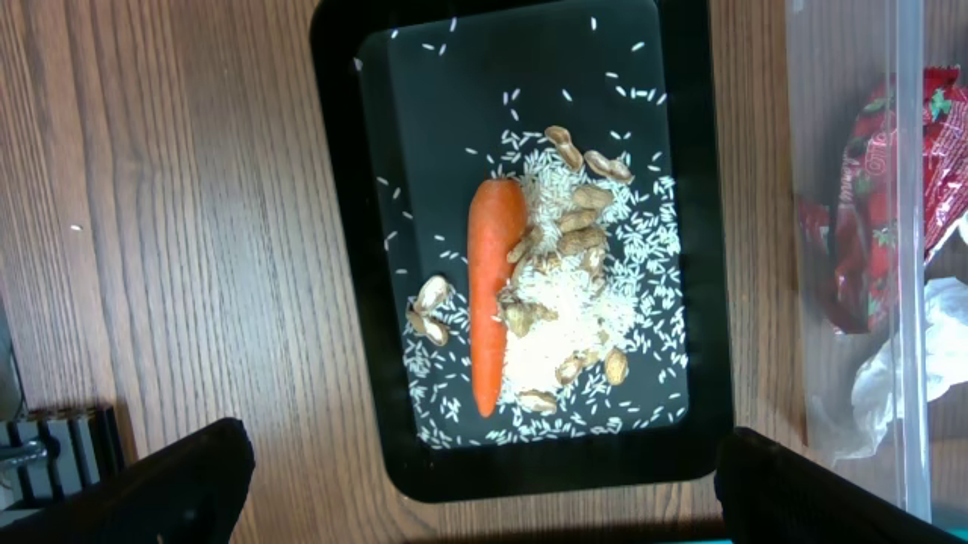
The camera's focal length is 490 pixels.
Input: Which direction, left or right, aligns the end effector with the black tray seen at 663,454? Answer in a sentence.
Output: Relative to the gripper, the black tray seen at 663,454 is on the right.
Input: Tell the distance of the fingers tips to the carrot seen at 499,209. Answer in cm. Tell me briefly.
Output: The carrot sits 17.4 cm from the gripper's fingertips.
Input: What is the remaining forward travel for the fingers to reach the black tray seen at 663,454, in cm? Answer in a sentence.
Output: Along where the gripper points, the separation between its tips and the black tray seen at 663,454 is 14.7 cm.
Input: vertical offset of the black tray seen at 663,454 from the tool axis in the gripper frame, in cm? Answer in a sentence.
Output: In the end effector frame, the vertical misalignment between the approach axis and the black tray seen at 663,454 is 15.5 cm down.
